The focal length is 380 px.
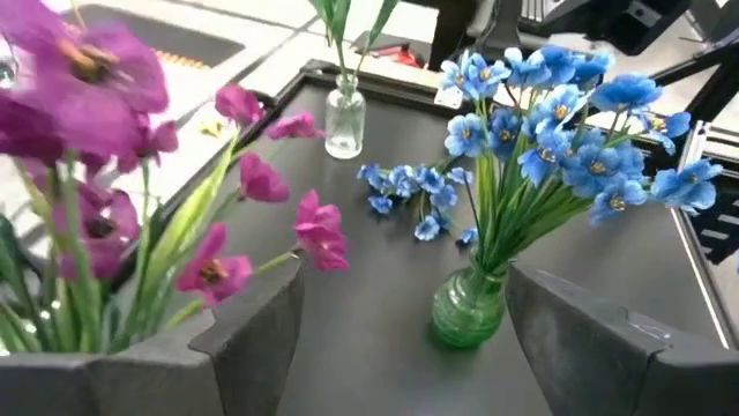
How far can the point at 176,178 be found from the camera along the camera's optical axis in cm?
54.5

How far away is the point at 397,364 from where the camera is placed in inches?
15.83

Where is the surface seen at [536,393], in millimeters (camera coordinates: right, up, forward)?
(173, -192, 393)

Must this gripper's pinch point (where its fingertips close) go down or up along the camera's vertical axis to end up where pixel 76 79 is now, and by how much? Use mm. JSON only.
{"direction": "up", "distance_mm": 61}

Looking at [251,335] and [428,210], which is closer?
[251,335]

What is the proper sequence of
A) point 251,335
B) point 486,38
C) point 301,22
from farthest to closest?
point 301,22, point 486,38, point 251,335

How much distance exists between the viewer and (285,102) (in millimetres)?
728

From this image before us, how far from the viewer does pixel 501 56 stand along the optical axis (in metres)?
0.655

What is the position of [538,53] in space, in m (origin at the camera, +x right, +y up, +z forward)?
(0.107, 0.101, 0.239)

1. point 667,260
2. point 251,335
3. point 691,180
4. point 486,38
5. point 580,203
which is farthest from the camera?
point 486,38

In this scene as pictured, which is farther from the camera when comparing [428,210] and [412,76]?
[412,76]

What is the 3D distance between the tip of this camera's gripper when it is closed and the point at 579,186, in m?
0.191

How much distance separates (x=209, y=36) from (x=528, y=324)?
3.135 metres

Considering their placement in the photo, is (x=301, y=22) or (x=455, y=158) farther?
(x=301, y=22)

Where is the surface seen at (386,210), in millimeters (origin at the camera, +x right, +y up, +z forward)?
(20, 1, 549)

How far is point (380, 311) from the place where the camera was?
44.3cm

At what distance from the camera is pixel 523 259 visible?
0.517m

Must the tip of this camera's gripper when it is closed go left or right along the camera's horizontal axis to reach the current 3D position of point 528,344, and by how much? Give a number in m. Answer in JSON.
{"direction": "right", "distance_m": 0.029}

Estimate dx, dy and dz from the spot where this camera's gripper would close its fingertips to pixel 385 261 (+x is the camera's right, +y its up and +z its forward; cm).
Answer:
(0.6, -4.7, 38.3)

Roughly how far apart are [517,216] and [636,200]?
0.268 feet

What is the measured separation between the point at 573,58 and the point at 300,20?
3276 mm

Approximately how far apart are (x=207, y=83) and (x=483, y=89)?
2340mm

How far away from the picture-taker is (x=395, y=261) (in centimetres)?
49.4

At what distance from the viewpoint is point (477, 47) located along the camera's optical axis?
0.661 m

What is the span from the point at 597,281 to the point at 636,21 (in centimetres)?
33.7

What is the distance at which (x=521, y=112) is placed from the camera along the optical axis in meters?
0.262

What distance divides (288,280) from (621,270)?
22.42 inches
